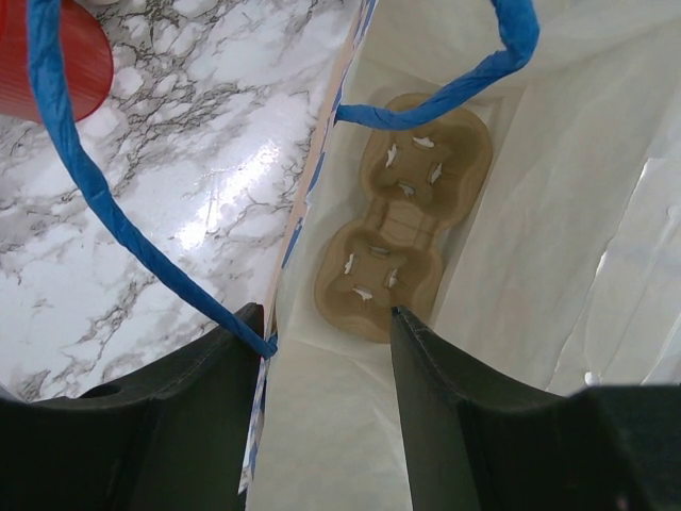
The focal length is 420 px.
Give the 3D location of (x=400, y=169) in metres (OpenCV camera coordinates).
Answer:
(0.052, -0.082, 0.375)

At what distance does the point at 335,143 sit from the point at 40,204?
27.2cm

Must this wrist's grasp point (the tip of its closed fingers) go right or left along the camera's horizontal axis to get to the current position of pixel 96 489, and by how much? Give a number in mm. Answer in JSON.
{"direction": "left", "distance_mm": 26}

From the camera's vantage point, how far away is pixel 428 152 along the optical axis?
0.374m

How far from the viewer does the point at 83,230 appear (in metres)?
0.379

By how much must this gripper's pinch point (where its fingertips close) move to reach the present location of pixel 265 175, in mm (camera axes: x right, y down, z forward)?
(-66, -98, 236)

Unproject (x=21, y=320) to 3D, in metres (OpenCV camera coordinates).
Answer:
(-0.304, 0.057, 0.389)

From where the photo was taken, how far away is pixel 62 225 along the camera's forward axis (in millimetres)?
376

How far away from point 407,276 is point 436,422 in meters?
0.329

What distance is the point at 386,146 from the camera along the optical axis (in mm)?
371

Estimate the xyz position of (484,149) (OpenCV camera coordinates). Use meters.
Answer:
(0.124, -0.097, 0.364)

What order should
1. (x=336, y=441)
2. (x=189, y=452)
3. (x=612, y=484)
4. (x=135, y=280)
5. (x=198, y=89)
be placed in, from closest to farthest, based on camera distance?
(x=612, y=484) < (x=189, y=452) < (x=198, y=89) < (x=135, y=280) < (x=336, y=441)

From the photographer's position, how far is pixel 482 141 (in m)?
0.363

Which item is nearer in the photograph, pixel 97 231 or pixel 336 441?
pixel 97 231

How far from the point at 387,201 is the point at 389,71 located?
119 mm

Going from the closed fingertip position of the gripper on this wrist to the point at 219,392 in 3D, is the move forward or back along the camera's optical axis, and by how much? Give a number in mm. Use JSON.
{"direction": "back", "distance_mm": 54}

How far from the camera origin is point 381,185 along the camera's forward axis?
0.378 metres

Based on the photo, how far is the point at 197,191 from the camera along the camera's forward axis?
1.253 ft

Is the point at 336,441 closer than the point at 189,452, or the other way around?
the point at 189,452

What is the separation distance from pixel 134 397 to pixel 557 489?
0.063m

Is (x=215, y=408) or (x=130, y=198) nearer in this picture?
(x=215, y=408)

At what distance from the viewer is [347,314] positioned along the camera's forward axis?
404 mm

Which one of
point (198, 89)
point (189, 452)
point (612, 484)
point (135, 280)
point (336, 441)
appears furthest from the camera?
point (336, 441)

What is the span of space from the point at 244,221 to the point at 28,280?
20.7 cm

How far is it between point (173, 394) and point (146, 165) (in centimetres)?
35.3

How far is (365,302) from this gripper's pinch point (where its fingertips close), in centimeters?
26.2

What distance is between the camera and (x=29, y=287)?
384mm
